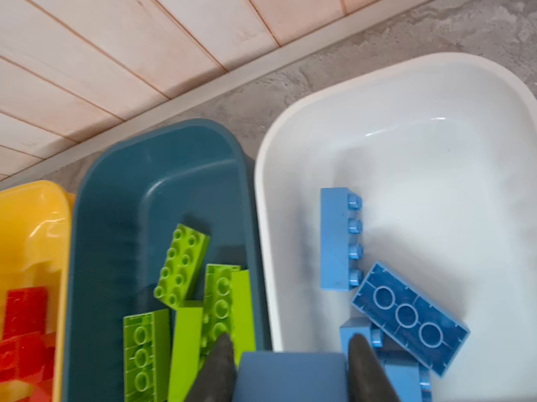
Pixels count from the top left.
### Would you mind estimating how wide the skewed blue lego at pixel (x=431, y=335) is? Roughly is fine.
31 millimeters.

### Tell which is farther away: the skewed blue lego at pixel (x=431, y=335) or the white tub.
The white tub.

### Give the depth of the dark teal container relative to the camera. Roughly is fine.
325 millimeters.

